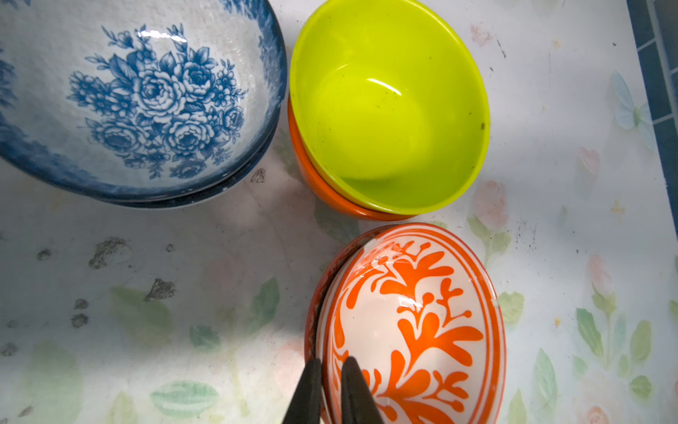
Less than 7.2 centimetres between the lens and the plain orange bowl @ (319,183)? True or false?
false
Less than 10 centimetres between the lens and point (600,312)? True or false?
false
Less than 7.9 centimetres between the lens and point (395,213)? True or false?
false
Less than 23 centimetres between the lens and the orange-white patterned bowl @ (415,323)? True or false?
true
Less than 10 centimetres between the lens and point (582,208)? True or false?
false
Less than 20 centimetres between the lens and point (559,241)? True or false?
false
